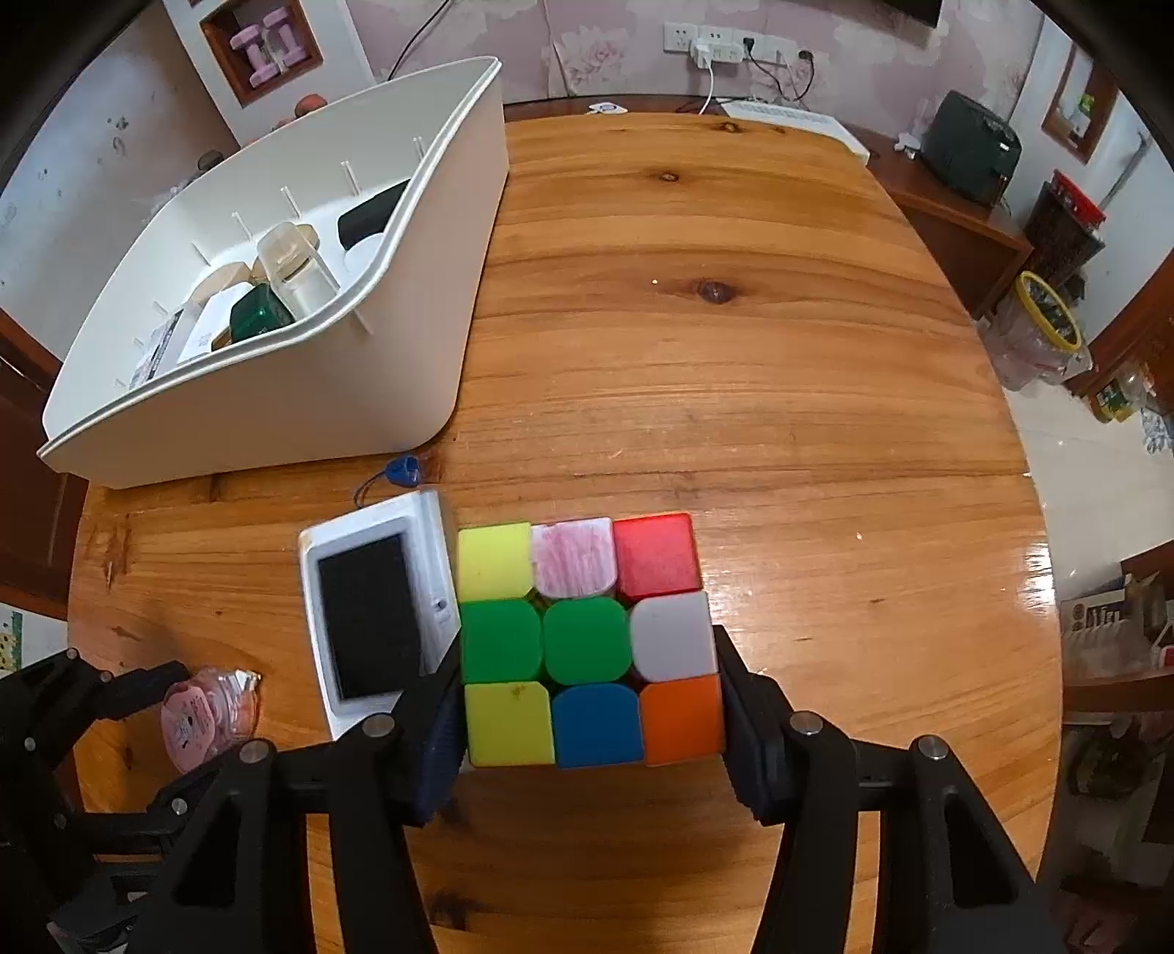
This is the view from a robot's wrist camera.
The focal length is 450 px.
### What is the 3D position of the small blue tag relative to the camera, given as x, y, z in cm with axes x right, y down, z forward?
[-7.0, -1.8, 15.7]

